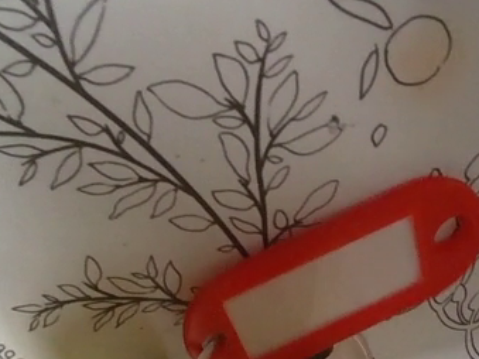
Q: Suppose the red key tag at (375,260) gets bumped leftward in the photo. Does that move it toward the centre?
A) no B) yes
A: B) yes
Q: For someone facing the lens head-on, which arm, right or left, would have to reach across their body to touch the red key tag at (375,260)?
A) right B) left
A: A) right
